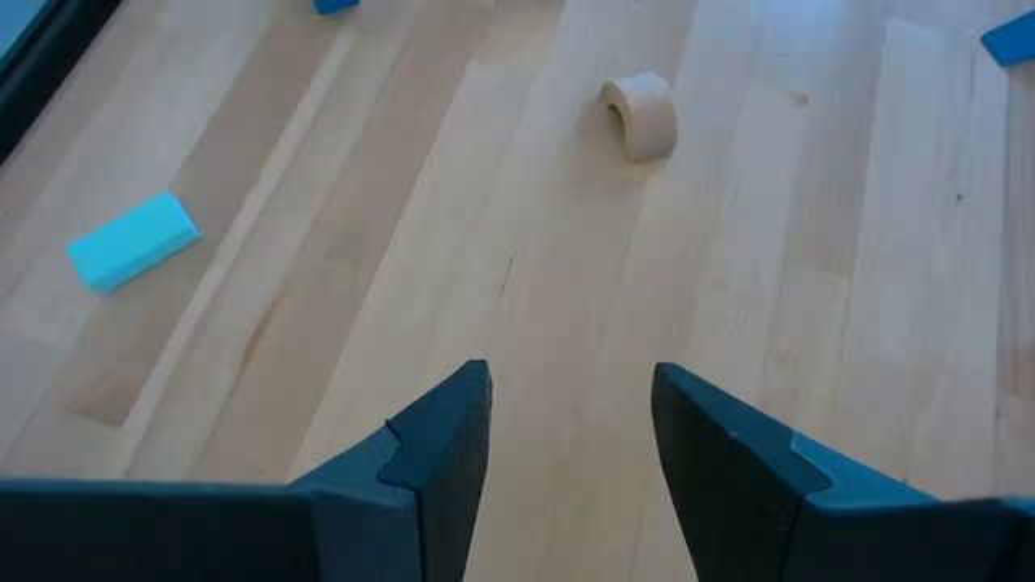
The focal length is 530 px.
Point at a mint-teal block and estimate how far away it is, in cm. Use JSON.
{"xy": [133, 243], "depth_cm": 29.7}
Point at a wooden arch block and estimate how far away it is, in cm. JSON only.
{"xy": [641, 112], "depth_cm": 33.1}
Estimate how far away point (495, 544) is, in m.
0.271
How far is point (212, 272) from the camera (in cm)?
30.8
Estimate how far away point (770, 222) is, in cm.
34.2
